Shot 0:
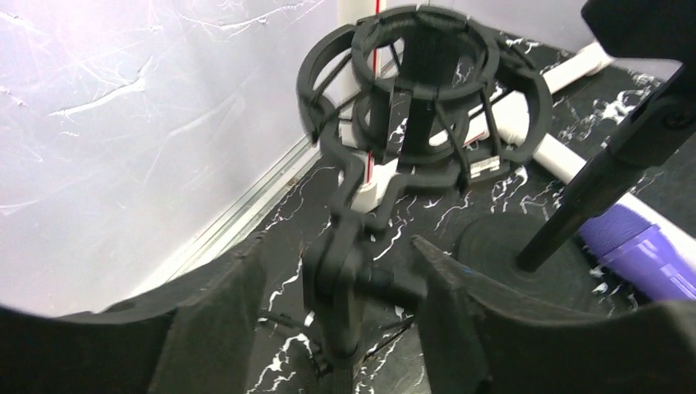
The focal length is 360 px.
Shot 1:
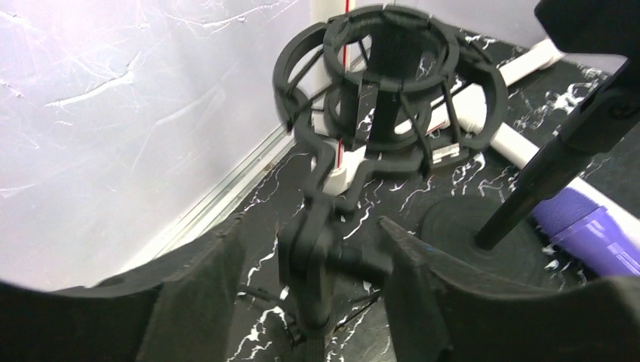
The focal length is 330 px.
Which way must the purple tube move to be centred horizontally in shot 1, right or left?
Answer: left
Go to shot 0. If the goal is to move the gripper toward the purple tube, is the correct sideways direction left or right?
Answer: right
